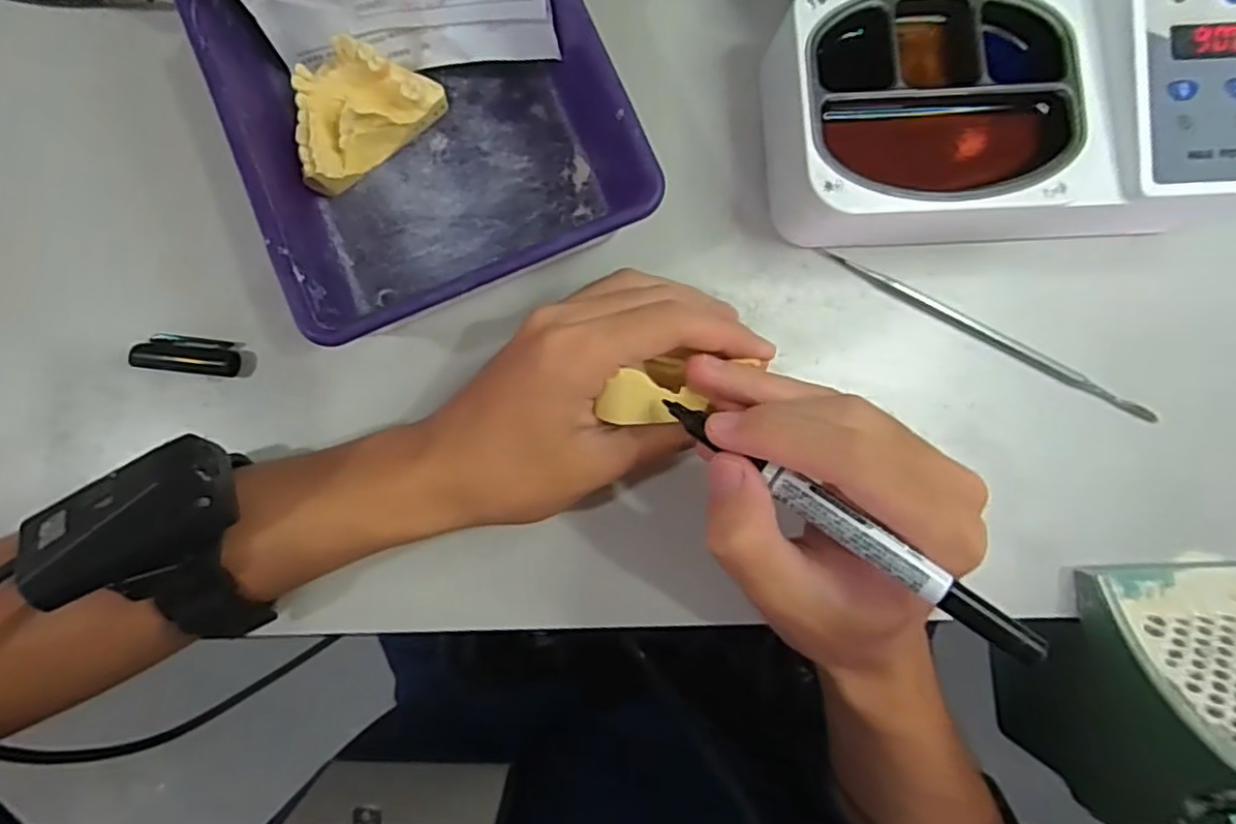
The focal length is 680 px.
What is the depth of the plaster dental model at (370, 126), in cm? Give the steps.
Endpoints: (305, 182), (441, 85)
Physical size ~ 8.0 cm
Size in the image = sqrt((441 - 305)**2 + (182 - 85)**2) = 167 px
Distance from the camera = focal length * physical size / size in the image = 680 * 8.0 / 167 = 32.6 cm
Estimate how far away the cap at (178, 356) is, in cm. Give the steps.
Endpoints: (128, 350), (243, 363)
Physical size ~ 5.5 cm
Size in the image = sqrt((243 - 128)**2 + (363 - 350)**2) = 116 px
Distance from the camera = focal length * physical size / size in the image = 680 * 5.5 / 116 = 32.2 cm
